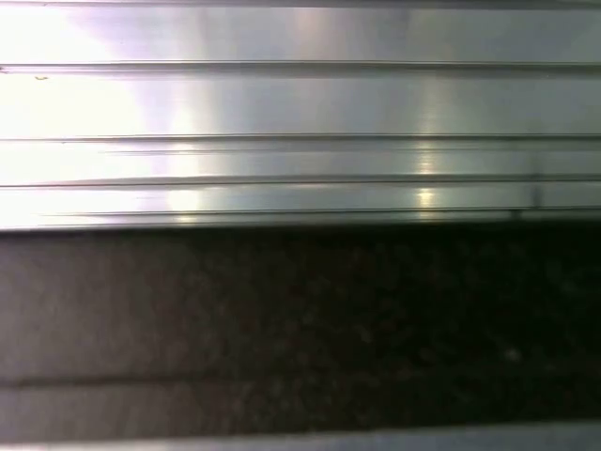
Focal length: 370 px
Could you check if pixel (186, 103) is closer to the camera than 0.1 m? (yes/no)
No.
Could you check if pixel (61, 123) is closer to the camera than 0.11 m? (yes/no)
No.
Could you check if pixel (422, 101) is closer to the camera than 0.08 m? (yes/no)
No.
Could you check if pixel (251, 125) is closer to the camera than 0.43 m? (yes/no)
Yes.
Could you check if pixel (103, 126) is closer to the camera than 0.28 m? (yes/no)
Yes.
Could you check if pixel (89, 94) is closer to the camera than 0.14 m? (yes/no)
No.
